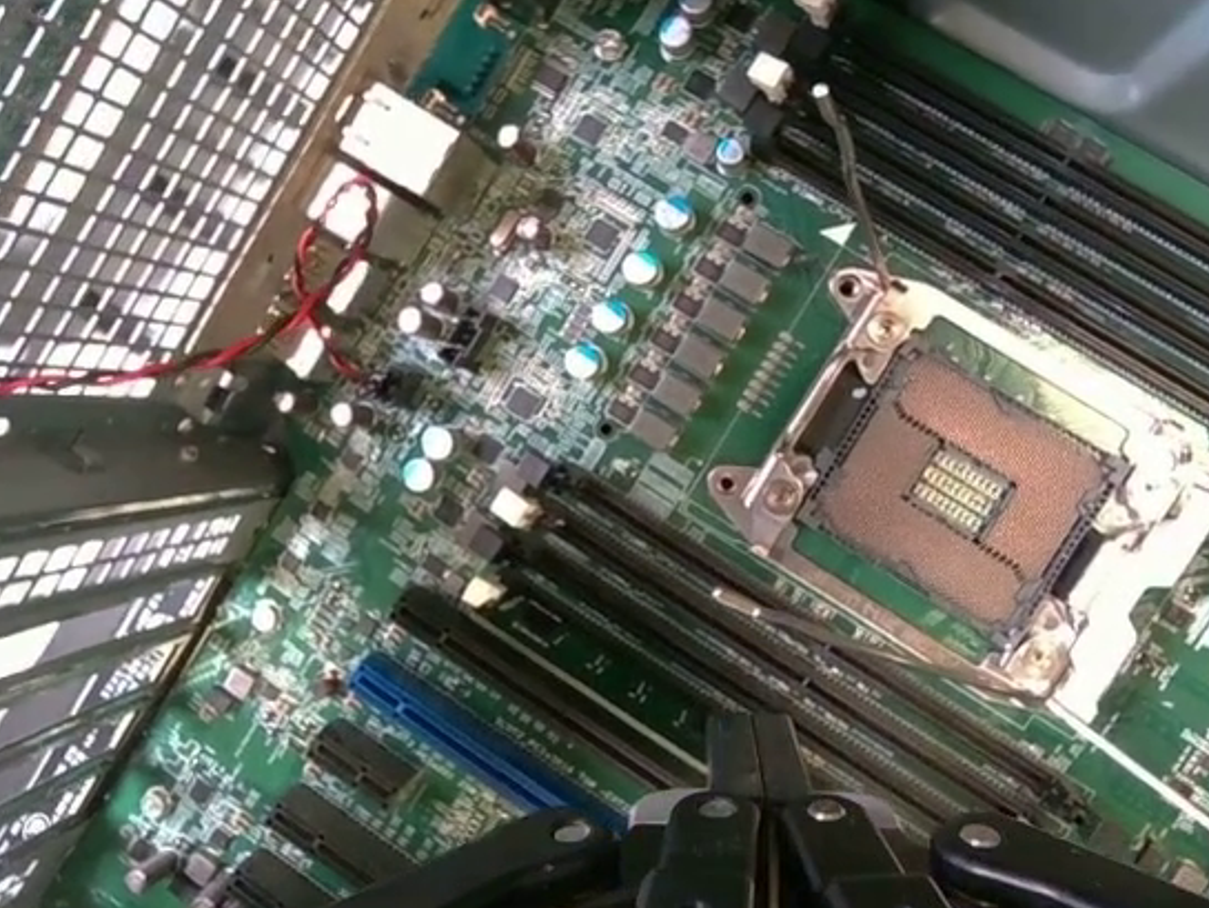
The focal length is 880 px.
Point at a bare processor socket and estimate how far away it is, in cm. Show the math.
Pixel: (954, 493)
Edges: (852, 425), (1071, 557)
Size in the image = sqrt((1071 - 852)**2 + (557 - 425)**2) = 256 px
True size ~ 5.9 cm
Depth = focal length * true size / size in the image = 880 * 5.9 / 256 = 20.3 cm
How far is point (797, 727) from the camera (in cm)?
20.8
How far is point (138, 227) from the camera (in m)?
0.161
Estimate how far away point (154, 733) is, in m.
0.230
